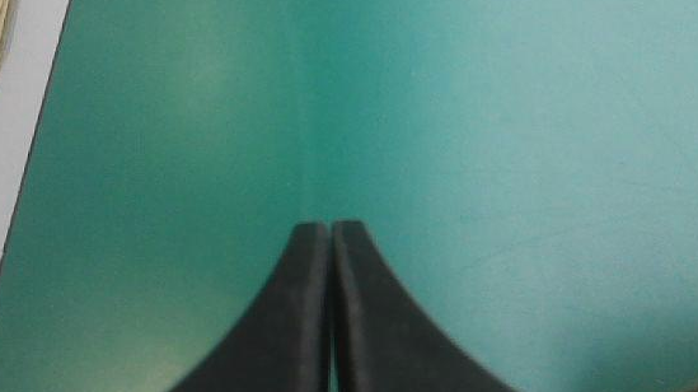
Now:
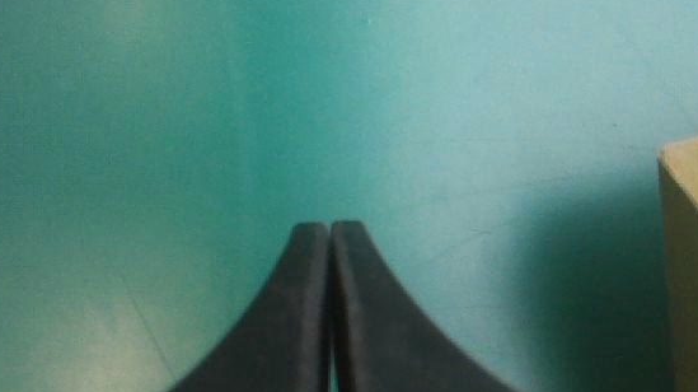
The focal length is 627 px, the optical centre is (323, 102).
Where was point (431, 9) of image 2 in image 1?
[465, 64]
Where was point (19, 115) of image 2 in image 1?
[127, 138]
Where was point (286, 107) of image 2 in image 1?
[341, 139]
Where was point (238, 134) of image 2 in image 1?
[300, 159]
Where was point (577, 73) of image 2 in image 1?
[589, 119]
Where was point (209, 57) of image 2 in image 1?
[279, 97]
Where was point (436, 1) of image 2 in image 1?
[469, 58]
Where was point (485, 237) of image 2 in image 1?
[506, 253]
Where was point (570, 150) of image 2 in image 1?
[582, 183]
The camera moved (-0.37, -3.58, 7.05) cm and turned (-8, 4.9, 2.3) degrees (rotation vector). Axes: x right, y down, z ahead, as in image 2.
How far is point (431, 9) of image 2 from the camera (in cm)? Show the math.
Same point in image 1: (465, 64)
Lens distortion: small
Without the rotation = (465, 64) rotated by (8, -4.9, -2.3) degrees = (408, -29)
Parallax in y = -29 - 9 = -38 px
Pixels from centre = -29 - 102 = -131 px
Depth = (focal length * move down - pixels from centre * move ahead) / parallax = (627 * (-3.58) - (-131) * 7.05) / (-38) = (-2244.66 - (-923.55)) / (-38) = -1321.11 / (-38) = 34.8 cm
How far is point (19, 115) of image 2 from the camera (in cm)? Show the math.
Same point in image 1: (127, 138)
Lens distortion: small
Without the rotation = (127, 138) rotated by (8, -4.9, -2.3) degrees = (66, 59)
Parallax in y = 59 - 115 = -56 px
Pixels from centre = 59 - 102 = -43 px
Depth = (focal length * move down - pixels from centre * move ahead) / parallax = (627 * (-3.58) - (-43) * 7.05) / (-56) = (-2244.66 - (-303.15)) / (-56) = -1941.51 / (-56) = 34.7 cm
